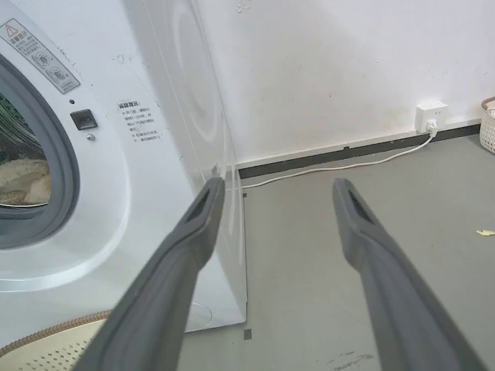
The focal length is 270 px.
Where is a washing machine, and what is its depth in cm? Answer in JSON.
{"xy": [69, 78], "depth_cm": 29.6}
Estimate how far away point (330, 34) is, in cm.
83.6
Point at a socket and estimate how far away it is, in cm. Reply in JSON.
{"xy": [433, 110], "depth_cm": 95.7}
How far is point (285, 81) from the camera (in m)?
0.902
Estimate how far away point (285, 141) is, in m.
1.018
